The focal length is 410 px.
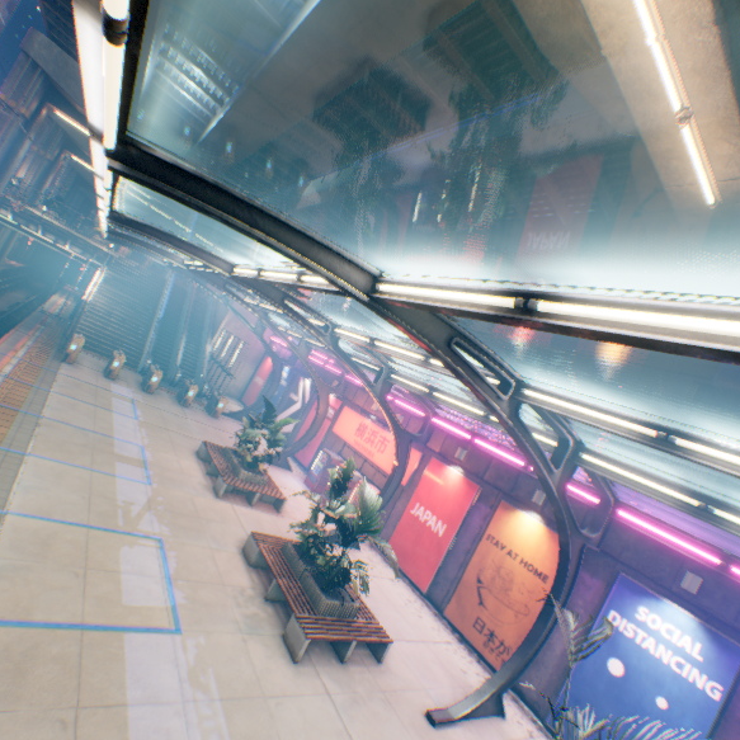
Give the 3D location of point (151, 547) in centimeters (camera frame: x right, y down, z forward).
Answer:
(-517, 421, 944)

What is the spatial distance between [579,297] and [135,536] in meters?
10.7

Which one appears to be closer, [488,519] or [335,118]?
[488,519]

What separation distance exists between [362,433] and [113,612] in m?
14.0

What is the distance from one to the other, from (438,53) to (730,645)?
16.8 metres

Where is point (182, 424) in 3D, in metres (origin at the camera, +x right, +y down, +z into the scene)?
(-9.28, 2.71, 19.78)

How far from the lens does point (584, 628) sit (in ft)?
35.9

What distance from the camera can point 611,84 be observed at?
8393 mm

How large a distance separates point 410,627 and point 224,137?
23.4m

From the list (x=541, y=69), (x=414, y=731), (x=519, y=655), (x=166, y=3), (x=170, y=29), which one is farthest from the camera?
(x=170, y=29)

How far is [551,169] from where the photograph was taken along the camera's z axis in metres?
14.5

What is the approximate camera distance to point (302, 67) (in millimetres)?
13088

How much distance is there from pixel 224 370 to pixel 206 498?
16.1 m

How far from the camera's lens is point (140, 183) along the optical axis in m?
3.83

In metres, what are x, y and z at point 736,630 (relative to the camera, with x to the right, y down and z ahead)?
(8.02, 5.70, 9.02)

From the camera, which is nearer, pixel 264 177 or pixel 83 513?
pixel 83 513

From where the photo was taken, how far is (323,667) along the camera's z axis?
338 inches

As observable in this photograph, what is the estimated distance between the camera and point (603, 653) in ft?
33.9

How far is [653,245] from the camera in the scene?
11.8 m

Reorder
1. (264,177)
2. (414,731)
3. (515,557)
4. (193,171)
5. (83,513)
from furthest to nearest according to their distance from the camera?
1. (264,177)
2. (515,557)
3. (83,513)
4. (414,731)
5. (193,171)

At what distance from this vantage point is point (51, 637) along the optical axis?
6095 millimetres

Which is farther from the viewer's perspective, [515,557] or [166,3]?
[166,3]

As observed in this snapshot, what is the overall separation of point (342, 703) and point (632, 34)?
12669 millimetres
